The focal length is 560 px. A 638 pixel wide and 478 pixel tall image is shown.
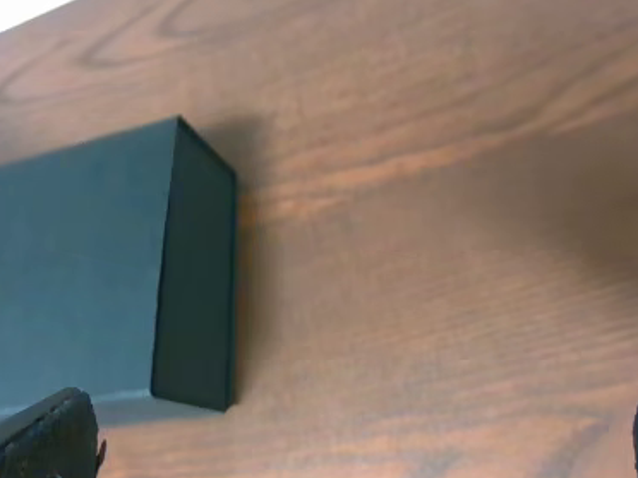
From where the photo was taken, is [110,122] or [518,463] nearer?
[518,463]

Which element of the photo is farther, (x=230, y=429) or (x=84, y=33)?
(x=84, y=33)

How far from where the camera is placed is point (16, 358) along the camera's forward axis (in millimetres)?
335

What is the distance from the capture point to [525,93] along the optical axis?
14.81 inches

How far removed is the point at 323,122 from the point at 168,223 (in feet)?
0.51

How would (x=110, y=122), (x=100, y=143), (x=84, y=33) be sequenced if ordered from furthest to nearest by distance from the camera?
(x=84, y=33) > (x=110, y=122) > (x=100, y=143)

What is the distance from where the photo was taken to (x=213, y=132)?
469mm

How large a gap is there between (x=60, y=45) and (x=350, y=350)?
0.47 meters

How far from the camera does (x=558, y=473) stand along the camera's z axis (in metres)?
0.29

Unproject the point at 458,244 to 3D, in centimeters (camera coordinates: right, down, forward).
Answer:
(9.0, 0.3, 35.4)

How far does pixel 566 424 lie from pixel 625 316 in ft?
0.23

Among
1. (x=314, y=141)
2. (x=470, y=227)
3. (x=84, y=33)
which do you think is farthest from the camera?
(x=84, y=33)

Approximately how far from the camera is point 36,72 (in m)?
0.59

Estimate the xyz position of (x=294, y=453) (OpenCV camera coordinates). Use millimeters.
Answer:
(-14, 131, 343)

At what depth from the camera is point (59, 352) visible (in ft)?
1.06

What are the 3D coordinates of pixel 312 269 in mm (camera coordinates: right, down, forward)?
(-3, 21, 386)

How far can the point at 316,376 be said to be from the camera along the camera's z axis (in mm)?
357

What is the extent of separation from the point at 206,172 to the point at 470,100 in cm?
19.3

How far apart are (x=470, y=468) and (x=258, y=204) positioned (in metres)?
0.23

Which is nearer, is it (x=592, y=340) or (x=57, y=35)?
(x=592, y=340)

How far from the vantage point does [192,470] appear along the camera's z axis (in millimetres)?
363

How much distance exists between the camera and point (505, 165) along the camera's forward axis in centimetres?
36.2

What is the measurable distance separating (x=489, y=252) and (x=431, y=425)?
111 millimetres
